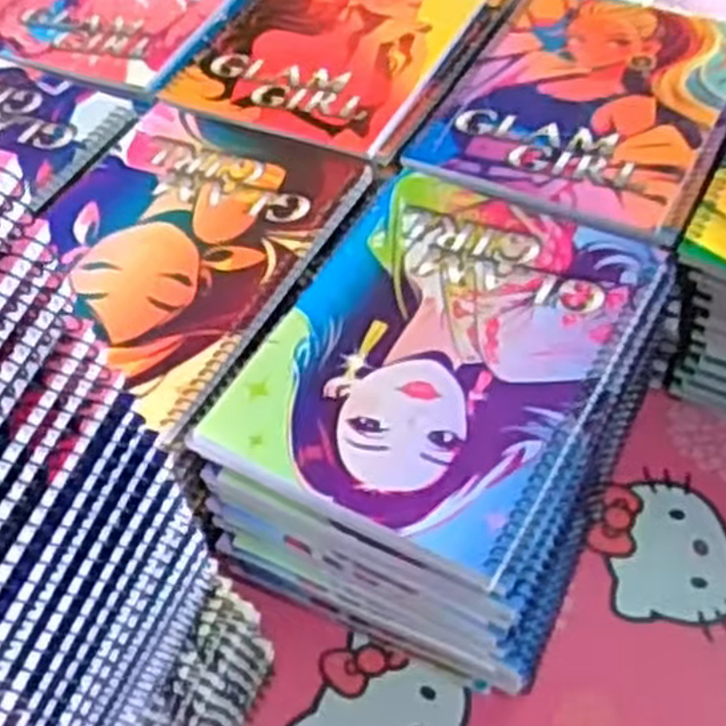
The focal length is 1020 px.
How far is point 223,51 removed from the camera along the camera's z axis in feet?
2.107

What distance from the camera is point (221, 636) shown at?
44.2cm

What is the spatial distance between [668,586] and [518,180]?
224 mm

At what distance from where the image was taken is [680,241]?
0.512m

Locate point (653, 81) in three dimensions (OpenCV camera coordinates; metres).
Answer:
(0.170, -0.165, 0.599)

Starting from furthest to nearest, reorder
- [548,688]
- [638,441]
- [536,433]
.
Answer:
[638,441]
[548,688]
[536,433]

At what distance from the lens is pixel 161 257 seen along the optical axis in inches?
20.85

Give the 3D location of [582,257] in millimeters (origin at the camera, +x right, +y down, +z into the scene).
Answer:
(109, -53, 511)

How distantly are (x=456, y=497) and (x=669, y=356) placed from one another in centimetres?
21.2

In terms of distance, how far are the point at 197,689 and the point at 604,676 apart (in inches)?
7.77

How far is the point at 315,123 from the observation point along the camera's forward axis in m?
0.591

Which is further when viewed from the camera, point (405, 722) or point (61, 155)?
point (61, 155)

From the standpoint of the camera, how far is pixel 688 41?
2.031 feet

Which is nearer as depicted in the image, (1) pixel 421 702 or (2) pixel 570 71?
(1) pixel 421 702

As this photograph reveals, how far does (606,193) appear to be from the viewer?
1.773 ft

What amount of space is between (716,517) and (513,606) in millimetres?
173

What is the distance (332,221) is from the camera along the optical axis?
0.540 meters

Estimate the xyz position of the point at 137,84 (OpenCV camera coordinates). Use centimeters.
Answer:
(-14.1, -17.4, 62.6)

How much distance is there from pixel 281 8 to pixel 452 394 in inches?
13.17

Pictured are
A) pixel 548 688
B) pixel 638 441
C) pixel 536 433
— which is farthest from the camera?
pixel 638 441

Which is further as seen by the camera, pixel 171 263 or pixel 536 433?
pixel 171 263

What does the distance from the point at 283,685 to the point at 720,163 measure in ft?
1.154

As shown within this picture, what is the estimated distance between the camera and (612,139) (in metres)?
0.566
